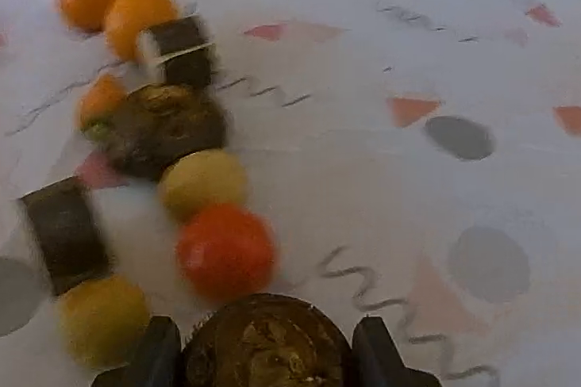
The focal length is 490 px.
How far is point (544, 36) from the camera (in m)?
0.248
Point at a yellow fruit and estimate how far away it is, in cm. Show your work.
Location: (202, 179)
Edges: (158, 195), (245, 172)
Apparent size = √((245 - 158)² + (195 - 172)²) = 90 px
True size ≈ 3.0 cm
Distance = focal length · true size / apparent size = 490 · 3.0 / 90 = 16.3 cm
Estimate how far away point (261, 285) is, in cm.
13.8
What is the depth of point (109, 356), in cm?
12.3
